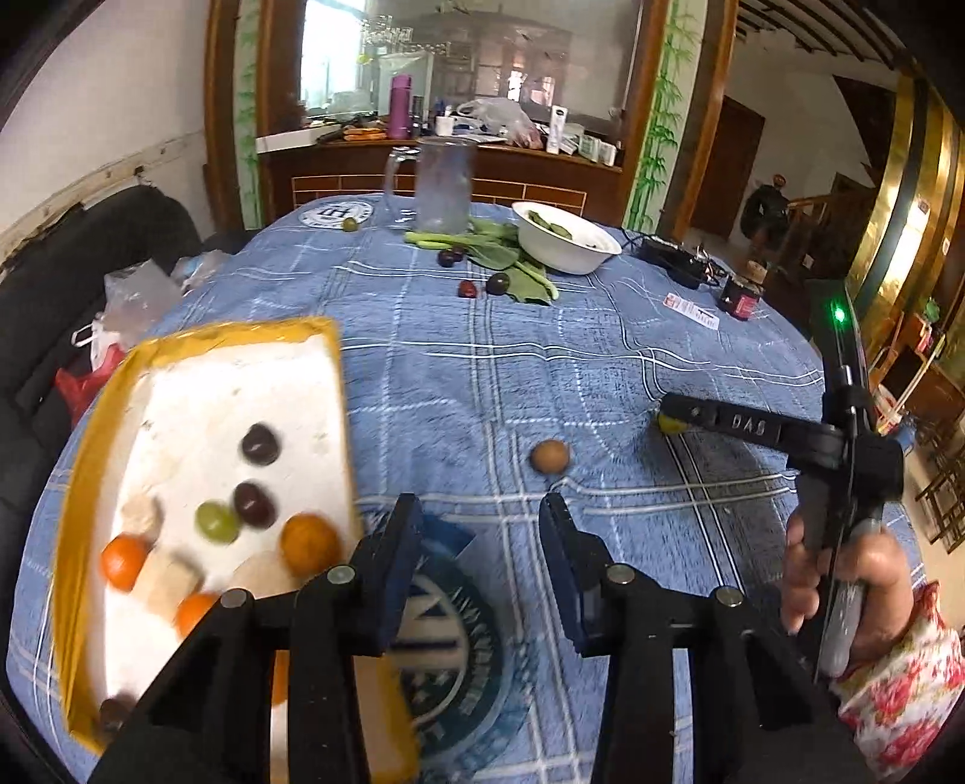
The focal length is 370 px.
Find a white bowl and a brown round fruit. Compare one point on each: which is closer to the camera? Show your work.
White bowl: at (566, 245), depth ~ 38.9 cm
Brown round fruit: at (550, 455), depth ~ 21.9 cm
Compare the depths: 21.9 < 38.9
Answer: brown round fruit
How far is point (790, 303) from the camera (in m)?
2.181
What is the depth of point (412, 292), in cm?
36.5
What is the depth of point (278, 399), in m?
0.246
